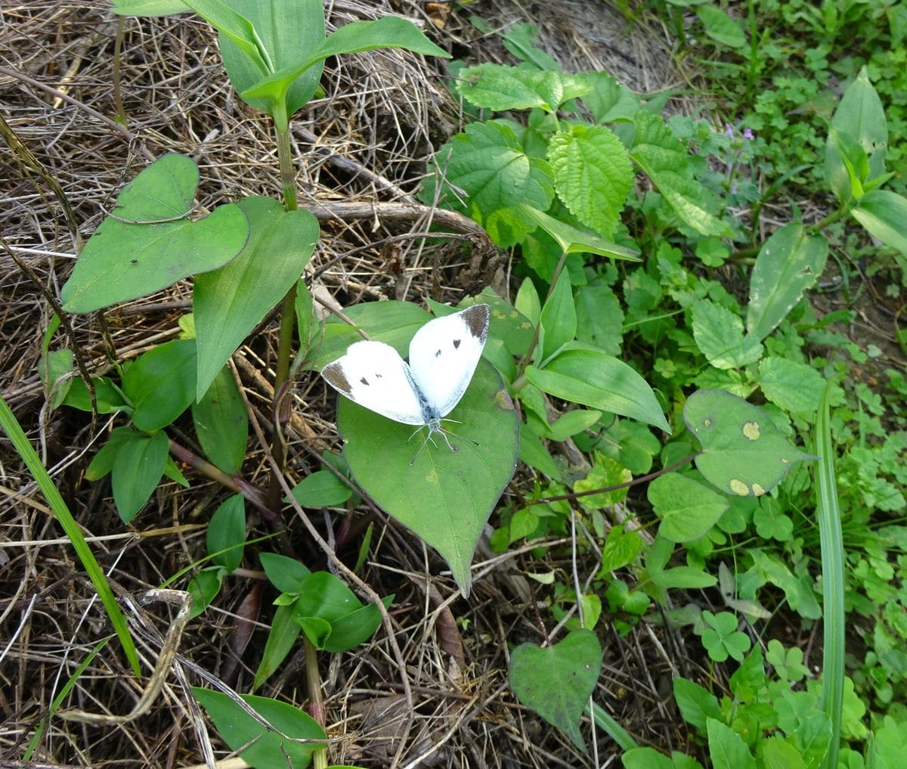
Input: Measure how far the leaf with yellow spot at (738, 444) and the serrated green leaf at (499, 180) are from each other. (in centimeters)
Output: about 11.8 cm
Input: Along the viewing direction, how far away is the green plant stem at (284, 322), in centimeters?
Output: about 21.7 cm
Input: Judging from the image, how far is the green heart-shaped leaf at (439, 469) from the green plant stem at (284, 322), in centimeters?
Output: about 5.4 cm
Input: Please tell me whether the leaf with yellow spot at (738, 444) or the spot at pixel (165, 112) is farther from the camera.
Output: the spot at pixel (165, 112)
Input: How big is the depth gap between the serrated green leaf at (499, 180) and the green heart-shaped leaf at (439, 469), in centimeters?
Output: about 9.8 cm
Input: Distance of the spot at pixel (88, 158) from the lens, in centimeters?
Output: about 27.0 cm
